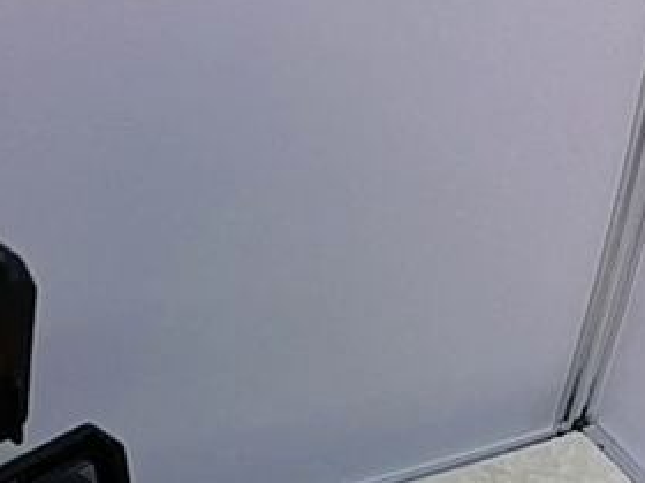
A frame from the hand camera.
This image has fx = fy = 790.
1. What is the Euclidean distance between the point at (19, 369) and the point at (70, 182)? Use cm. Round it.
43 cm.
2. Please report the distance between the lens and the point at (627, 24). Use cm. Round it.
71 cm.
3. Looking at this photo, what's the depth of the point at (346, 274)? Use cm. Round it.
69 cm.
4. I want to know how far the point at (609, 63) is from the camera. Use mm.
717 mm.
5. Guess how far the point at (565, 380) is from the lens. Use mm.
890 mm.
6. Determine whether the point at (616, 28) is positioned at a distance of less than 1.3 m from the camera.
Yes.
